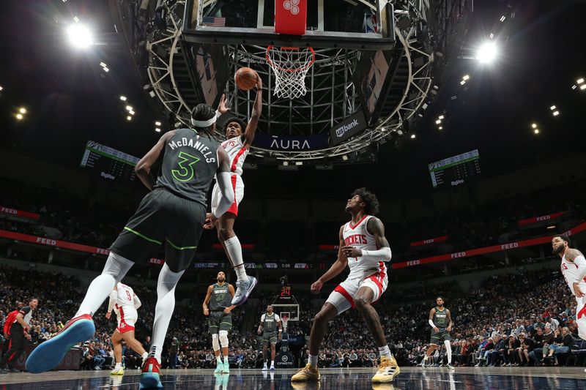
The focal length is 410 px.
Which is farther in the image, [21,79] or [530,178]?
[530,178]

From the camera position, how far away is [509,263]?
29469 mm

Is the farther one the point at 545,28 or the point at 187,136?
the point at 545,28

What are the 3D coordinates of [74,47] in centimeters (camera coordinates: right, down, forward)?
(-967, -654, 1833)

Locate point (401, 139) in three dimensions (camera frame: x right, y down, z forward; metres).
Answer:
(4.93, -2.52, 18.78)

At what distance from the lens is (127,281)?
99.4 feet

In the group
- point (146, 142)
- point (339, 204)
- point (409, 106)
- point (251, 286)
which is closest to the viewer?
point (251, 286)

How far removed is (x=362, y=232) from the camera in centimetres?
489

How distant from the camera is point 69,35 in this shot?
14.8 metres

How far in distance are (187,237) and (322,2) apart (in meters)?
7.10

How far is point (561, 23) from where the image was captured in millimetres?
17750

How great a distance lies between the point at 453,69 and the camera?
17.9 metres

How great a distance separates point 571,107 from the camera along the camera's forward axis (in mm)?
24625

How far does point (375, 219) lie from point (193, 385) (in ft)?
8.47

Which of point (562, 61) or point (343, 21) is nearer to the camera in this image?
point (343, 21)

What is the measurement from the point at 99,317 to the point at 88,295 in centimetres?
2380

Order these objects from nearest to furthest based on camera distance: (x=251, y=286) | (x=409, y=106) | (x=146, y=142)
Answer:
(x=251, y=286) < (x=409, y=106) < (x=146, y=142)

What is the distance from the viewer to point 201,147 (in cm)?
341

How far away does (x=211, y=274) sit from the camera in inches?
1380

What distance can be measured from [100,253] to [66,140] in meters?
8.14

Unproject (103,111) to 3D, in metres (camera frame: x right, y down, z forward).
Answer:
(-11.98, -5.28, 26.22)

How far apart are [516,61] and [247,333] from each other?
22.8 meters

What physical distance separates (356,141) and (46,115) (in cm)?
2037
